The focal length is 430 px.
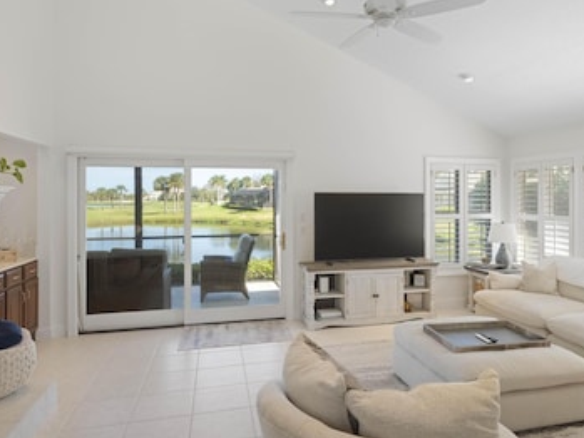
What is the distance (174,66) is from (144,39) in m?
0.41

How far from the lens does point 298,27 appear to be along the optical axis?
5.08 metres

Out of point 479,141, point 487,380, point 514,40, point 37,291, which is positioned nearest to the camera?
point 487,380

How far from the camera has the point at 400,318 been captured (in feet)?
16.8

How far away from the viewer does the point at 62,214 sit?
4.85 m

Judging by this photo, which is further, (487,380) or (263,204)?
(263,204)

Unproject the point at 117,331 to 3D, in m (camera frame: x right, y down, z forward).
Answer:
(-1.91, 1.25, 5.01)

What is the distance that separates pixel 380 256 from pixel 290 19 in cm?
306

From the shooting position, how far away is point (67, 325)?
4887mm

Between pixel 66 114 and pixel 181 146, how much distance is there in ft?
3.97

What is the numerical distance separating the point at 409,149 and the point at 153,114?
3160mm

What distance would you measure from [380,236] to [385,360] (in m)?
1.74

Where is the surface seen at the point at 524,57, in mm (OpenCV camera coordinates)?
(2188, -1512, 3775)

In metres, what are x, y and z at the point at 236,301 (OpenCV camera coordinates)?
(-0.64, 1.00, 5.33)

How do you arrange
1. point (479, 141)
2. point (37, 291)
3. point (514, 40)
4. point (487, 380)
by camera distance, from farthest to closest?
point (479, 141)
point (37, 291)
point (514, 40)
point (487, 380)

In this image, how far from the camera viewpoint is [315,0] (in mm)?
4207

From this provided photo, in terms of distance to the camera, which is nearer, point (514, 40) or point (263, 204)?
point (514, 40)

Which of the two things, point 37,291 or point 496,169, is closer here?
point 37,291

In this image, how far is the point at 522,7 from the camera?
10.2ft

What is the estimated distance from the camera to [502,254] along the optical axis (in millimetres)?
5297

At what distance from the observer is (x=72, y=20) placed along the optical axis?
470cm

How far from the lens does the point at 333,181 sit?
17.5ft

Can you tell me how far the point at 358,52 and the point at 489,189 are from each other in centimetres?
267
